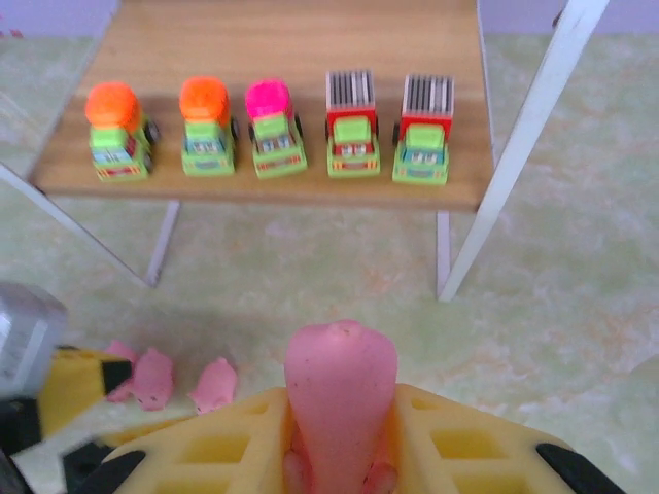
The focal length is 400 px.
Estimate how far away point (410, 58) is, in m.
0.28
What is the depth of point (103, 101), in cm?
22.9
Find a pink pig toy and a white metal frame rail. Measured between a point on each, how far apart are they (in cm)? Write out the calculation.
Pink pig toy: pixel (342, 364), depth ≈ 8.0 cm
White metal frame rail: pixel (580, 18), depth ≈ 12.2 cm
Difference in the image plane ≈ 12.0 cm
Depth difference = 12.2 - 8.0 = 4.2 cm
Straight-line distance = √(difference in the image plane² + depth difference²) = √(12.0² + 4.2²) = 12.7 cm
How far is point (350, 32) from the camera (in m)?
0.29
